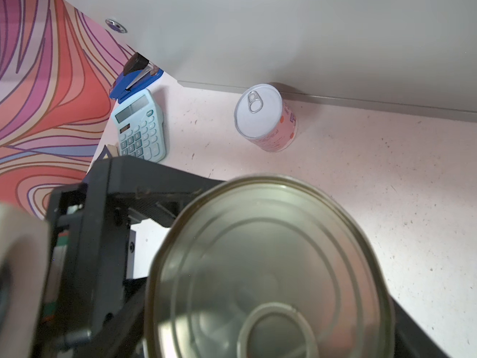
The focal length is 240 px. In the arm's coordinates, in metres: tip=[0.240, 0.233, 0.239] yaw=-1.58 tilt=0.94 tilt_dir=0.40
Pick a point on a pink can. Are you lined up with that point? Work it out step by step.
Pink can: at (264, 117)
Where the gripper would land if lowered vertically: (350, 258)
Gap right in the image ≈ -0.078 m
Gap up in the image ≈ 0.161 m
Image right, in the arm's axes = (cos(yaw), sin(yaw)) = (cos(-1.58), sin(-1.58)) = (-0.009, -1.000)
Image up, in the arm's axes = (-sin(yaw), cos(yaw)) = (1.000, -0.009)
Move = gap right × image right + gap up × image up = -0.078 × (-0.009, -1.000) + 0.161 × (1.000, -0.009) = (0.162, 0.077) m
New position = tip + move = (0.240, 0.233) + (0.162, 0.077) = (0.402, 0.310) m
Distance to move = √(0.162² + 0.077²) = 0.179 m
Lined up (within 0.02 m)? 0.179 ≥ 0.02, so no
